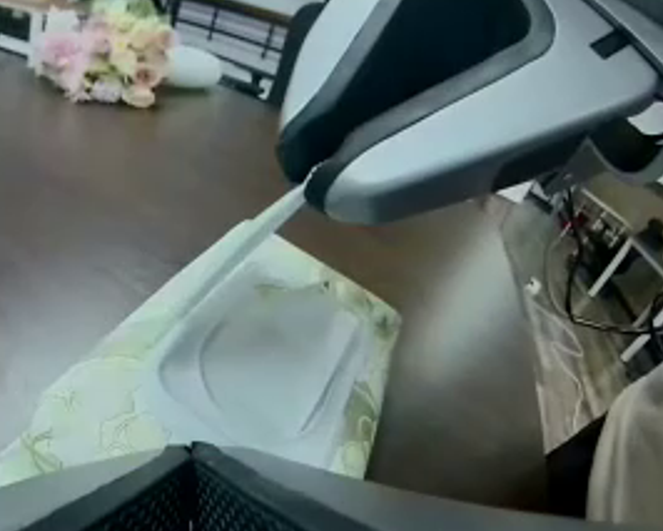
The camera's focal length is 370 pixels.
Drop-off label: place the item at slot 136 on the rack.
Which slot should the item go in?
The item should go in slot 136.
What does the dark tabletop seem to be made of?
Wood or a wood-look surface
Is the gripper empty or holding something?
The gripper is holding a pale object by its narrow end.
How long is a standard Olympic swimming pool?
A standard Olympic swimming pool is 50 metres long.
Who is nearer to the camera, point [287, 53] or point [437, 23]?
Point [437, 23].
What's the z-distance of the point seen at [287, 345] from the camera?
14.6 centimeters.
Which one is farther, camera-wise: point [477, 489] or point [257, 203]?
Point [257, 203].
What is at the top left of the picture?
It is a bunch of pink, cream and yellow flowers.
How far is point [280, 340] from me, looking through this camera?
14.6 centimeters.
